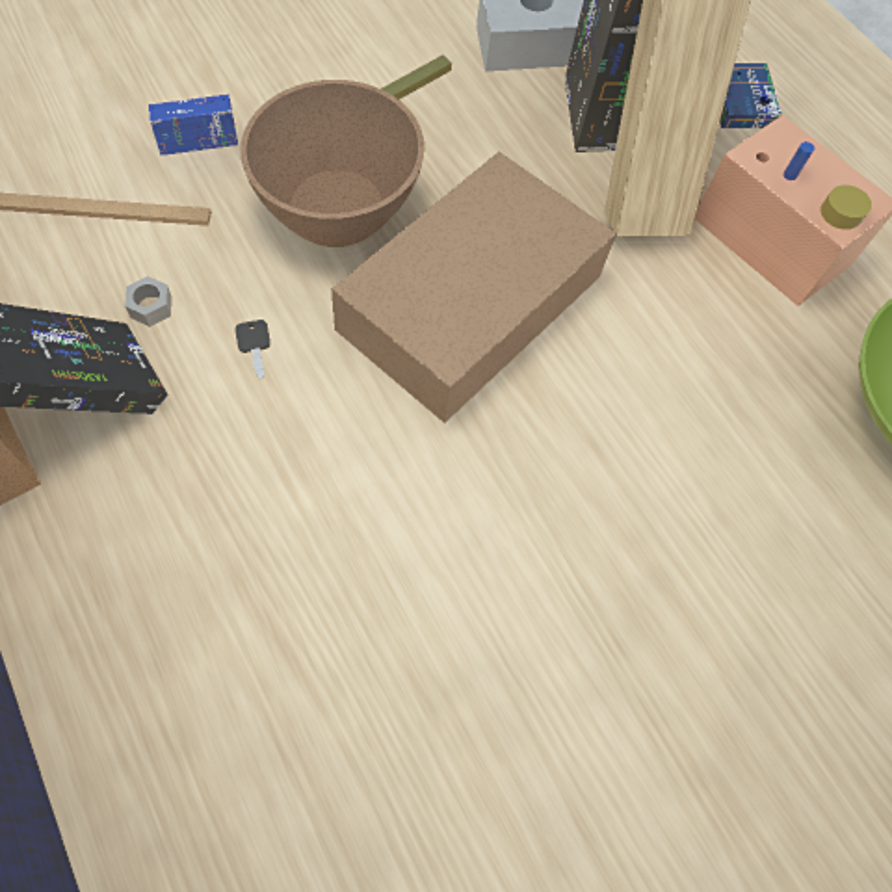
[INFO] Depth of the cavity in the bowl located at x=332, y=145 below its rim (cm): 6.7
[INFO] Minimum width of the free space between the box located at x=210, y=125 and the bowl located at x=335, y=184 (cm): 4.9
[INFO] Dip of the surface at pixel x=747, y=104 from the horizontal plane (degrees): 2
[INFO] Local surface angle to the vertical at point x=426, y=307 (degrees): 90
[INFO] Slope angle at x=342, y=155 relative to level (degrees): 60
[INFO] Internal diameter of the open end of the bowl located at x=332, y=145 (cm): 13.3
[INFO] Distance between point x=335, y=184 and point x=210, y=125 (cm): 11.8
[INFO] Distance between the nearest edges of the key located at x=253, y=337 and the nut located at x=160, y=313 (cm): 5.4
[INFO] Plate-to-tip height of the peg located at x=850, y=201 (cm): 1.3
